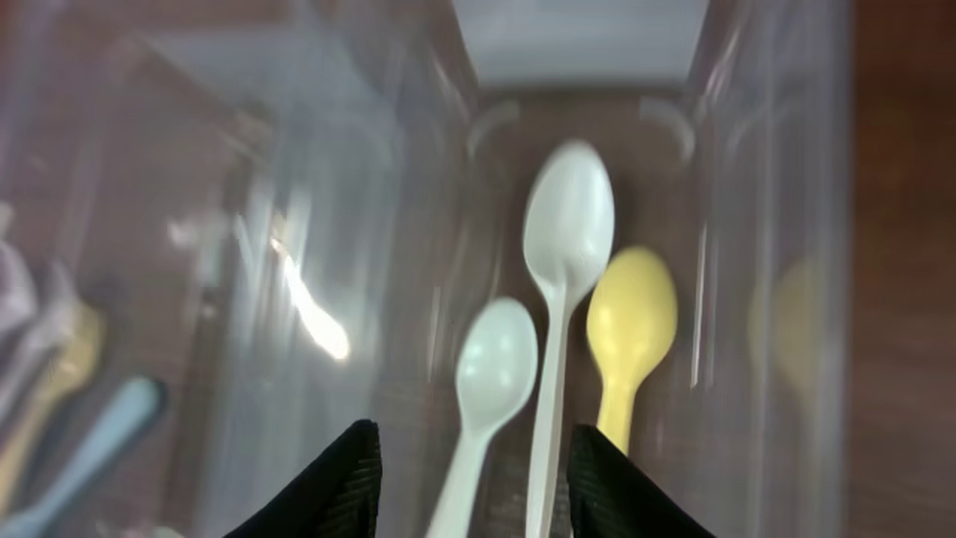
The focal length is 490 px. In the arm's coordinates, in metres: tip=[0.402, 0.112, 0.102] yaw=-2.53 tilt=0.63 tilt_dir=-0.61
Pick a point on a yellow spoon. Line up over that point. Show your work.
Yellow spoon: pixel (632, 314)
Going straight down, the gripper lands at: (538, 392)
Offset right in the picture ≈ 0.036 m
Offset up in the picture ≈ 0.031 m
Picture right, in the arm's axes = (cos(yaw), sin(yaw)) = (cos(-2.53), sin(-2.53)) = (-0.819, -0.574)
Picture up, in the arm's axes = (-sin(yaw), cos(yaw)) = (0.574, -0.819)
Move = offset right · picture right + offset up · picture up = 0.036 · (-0.819, -0.574) + 0.031 · (0.574, -0.819) = (-0.012, -0.046) m
Goal = tip + move = (0.402, 0.112) + (-0.012, -0.046) = (0.390, 0.066) m
Distance to move = √((-0.012)² + (-0.046)²) = 0.048 m
Lined up before the move (within 0.02 m)? 0.048 ≥ 0.02, so no
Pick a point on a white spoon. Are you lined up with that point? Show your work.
White spoon: pixel (499, 351)
Going straight down, the gripper lands at: (538, 392)
Offset right in the picture ≈ -0.017 m
Offset up in the picture ≈ 0.016 m
Picture right, in the arm's axes = (cos(yaw), sin(yaw)) = (cos(-2.53), sin(-2.53)) = (-0.819, -0.574)
Picture up, in the arm's axes = (-sin(yaw), cos(yaw)) = (0.574, -0.819)
Move = offset right · picture right + offset up · picture up = -0.017 · (-0.819, -0.574) + 0.016 · (0.574, -0.819) = (0.023, -0.003) m
Goal = tip + move = (0.402, 0.112) + (0.023, -0.003) = (0.425, 0.109) m
Distance to move = √(0.023² + (-0.003)²) = 0.023 m
Lined up (within 0.02 m)? 0.023 ≥ 0.02, so no
